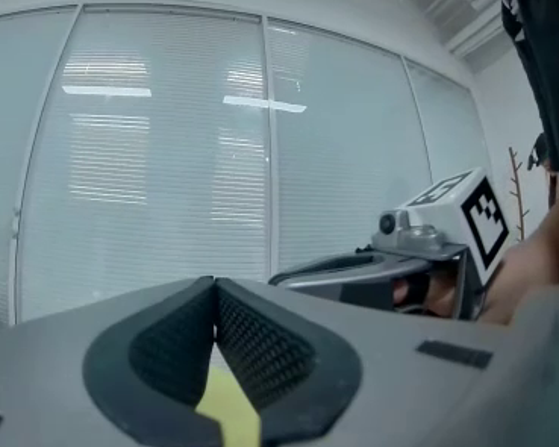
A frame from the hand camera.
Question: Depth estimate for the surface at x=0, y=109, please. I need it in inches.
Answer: The depth is 18.2 in.

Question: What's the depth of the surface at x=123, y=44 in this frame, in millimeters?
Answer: Roughly 711 mm.

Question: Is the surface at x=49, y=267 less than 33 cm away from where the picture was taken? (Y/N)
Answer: N

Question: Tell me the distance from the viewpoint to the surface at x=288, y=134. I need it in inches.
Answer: About 39.9 in from the camera.

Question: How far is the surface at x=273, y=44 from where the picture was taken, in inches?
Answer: The depth is 39.8 in.

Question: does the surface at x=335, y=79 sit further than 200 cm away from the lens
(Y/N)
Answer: N

